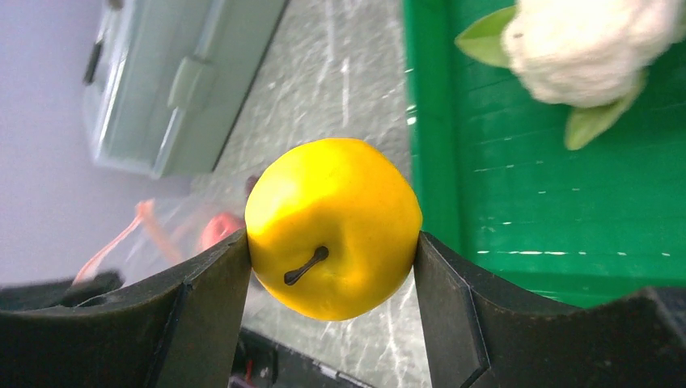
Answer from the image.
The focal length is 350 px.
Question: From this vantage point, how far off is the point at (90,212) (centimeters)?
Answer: About 70.8 centimeters.

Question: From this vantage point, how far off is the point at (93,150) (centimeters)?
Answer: About 60.9 centimeters.

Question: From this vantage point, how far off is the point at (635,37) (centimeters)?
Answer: About 21.9 centimeters.

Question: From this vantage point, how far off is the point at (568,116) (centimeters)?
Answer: About 30.0 centimeters.

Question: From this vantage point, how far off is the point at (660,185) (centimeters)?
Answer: About 25.7 centimeters.

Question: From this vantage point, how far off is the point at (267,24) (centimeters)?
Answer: About 59.7 centimeters.

